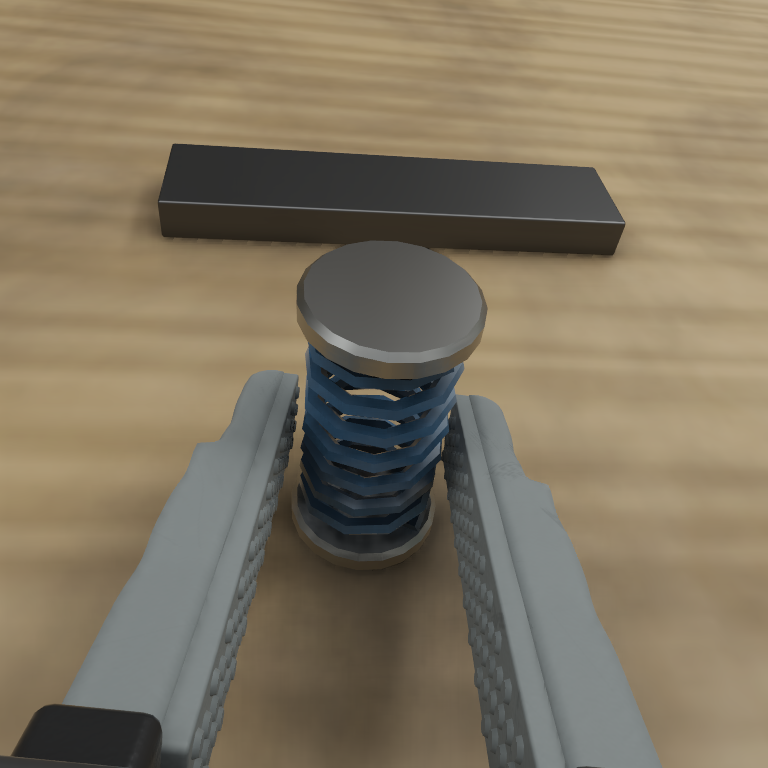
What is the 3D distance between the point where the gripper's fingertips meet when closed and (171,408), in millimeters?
57

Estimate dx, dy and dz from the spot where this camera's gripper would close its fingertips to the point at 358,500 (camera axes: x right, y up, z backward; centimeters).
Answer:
(-0.3, -1.7, 1.9)

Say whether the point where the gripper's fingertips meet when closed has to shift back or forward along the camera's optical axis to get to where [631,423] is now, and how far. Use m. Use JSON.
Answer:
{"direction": "forward", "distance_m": 0.035}

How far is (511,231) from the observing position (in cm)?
25.2

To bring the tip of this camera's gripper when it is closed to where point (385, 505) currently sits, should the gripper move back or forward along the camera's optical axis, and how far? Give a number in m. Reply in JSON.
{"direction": "back", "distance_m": 0.019}

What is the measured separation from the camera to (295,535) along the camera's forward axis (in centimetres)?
16.6

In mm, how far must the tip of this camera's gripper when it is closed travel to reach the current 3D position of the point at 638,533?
72

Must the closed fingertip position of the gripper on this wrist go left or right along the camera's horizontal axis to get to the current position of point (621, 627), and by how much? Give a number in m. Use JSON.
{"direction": "right", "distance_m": 0.055}

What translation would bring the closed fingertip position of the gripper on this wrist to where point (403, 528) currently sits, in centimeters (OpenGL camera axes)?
(0.7, -2.5, 0.5)

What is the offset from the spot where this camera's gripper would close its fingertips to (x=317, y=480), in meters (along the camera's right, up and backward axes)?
(-0.011, -0.013, 0.015)

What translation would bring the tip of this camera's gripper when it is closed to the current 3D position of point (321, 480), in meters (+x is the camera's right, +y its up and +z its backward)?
(-0.011, -0.013, 0.016)

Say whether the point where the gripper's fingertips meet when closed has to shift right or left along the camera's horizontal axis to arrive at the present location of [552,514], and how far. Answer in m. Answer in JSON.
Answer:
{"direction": "right", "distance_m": 0.031}

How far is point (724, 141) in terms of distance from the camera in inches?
13.52

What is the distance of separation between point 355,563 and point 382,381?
54 millimetres

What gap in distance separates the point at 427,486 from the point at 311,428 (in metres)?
0.029

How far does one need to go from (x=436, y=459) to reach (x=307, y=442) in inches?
1.07

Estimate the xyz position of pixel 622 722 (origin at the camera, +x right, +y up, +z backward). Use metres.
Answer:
(0.027, -0.038, -0.081)

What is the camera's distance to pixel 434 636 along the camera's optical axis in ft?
0.500

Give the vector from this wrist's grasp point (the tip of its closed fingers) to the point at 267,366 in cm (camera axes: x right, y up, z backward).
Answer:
(-3.0, 1.2, -3.6)

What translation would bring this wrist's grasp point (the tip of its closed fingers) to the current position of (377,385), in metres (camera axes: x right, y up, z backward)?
(0.002, 0.007, 0.045)
